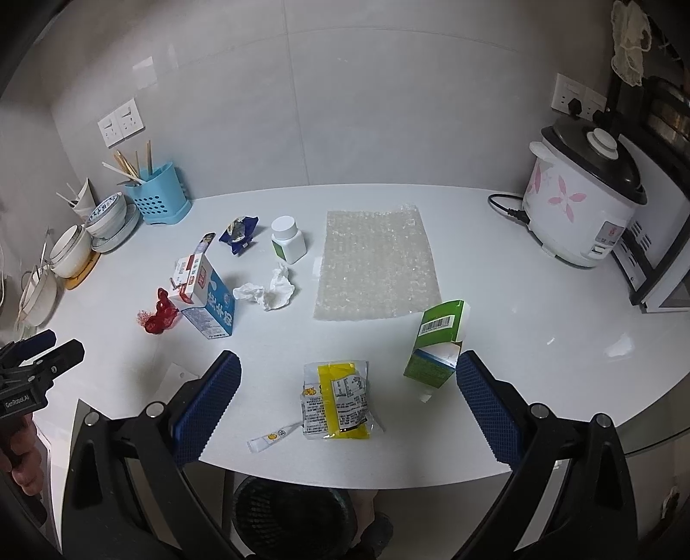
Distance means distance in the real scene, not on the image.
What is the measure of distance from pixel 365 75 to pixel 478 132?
247 mm

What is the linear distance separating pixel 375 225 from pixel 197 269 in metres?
0.306

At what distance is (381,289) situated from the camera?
1.254 ft

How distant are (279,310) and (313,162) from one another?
331 mm

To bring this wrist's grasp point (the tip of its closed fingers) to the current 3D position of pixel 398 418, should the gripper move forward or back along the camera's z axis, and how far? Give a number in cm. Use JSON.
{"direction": "forward", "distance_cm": 14.1}

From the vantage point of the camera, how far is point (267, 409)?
0.925ft

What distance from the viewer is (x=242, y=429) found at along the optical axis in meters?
0.264

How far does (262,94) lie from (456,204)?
1.465ft

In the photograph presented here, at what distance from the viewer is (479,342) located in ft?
1.052

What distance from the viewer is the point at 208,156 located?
0.495m

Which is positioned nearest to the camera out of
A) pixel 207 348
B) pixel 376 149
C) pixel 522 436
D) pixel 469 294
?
pixel 522 436

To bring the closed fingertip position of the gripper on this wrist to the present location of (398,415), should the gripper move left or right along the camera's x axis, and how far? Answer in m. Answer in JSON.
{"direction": "right", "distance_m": 0.052}

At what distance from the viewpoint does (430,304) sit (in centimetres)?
36.1

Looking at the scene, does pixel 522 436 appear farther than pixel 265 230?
No

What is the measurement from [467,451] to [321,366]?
20.4cm

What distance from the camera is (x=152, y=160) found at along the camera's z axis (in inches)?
18.84

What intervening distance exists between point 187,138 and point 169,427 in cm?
62.2

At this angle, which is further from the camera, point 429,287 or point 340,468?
point 429,287

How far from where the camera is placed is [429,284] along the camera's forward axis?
382 mm

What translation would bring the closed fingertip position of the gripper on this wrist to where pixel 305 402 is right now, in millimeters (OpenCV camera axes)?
(-51, 98, 137)

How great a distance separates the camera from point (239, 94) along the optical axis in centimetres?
39.1

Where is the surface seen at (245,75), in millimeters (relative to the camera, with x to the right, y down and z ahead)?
(-199, -385, 358)

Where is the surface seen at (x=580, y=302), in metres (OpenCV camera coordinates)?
(0.405, 0.039, 0.340)

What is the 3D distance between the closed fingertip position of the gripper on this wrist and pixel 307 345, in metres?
0.219

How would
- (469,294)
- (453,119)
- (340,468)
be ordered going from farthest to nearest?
1. (453,119)
2. (469,294)
3. (340,468)

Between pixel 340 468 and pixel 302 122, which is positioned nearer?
pixel 340 468

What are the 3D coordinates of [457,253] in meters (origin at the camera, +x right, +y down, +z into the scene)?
(0.178, -0.045, 0.422)
